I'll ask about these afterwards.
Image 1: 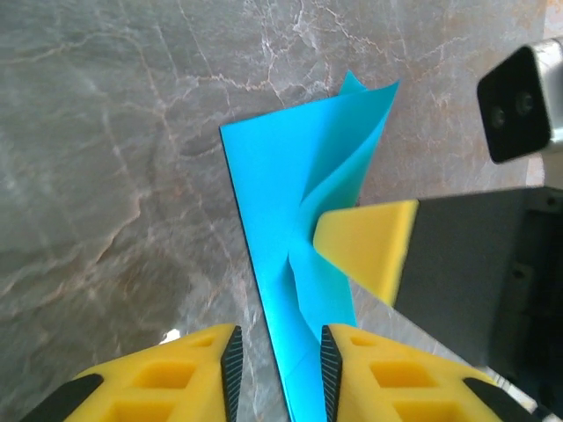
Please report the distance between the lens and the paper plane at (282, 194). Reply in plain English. The paper plane at (282, 194) appears at a camera distance of 4.8 inches.
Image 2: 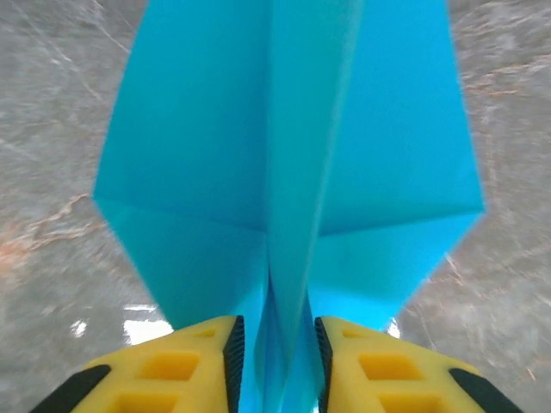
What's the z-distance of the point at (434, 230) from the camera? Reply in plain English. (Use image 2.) The point at (434, 230) is at a depth of 4.4 inches.
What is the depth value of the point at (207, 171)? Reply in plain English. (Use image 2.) Seen from the camera, the point at (207, 171) lies at a depth of 4.0 inches.
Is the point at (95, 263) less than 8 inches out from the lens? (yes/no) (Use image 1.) yes
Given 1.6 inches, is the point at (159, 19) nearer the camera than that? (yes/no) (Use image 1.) no
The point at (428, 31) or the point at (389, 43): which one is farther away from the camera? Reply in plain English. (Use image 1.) Of the point at (428, 31) and the point at (389, 43), the one farther from the camera is the point at (428, 31).
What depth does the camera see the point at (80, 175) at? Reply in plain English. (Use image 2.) The image puts the point at (80, 175) at a depth of 3.8 inches.
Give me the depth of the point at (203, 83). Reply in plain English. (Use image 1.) The distance from the camera to the point at (203, 83) is 3.8 inches.
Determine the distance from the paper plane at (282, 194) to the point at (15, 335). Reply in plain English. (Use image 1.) The 3D distance between the paper plane at (282, 194) and the point at (15, 335) comes to 3.2 inches.
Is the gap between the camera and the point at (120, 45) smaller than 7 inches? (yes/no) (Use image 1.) yes
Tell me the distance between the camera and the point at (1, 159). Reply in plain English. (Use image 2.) The z-distance from the camera to the point at (1, 159) is 3.7 inches.
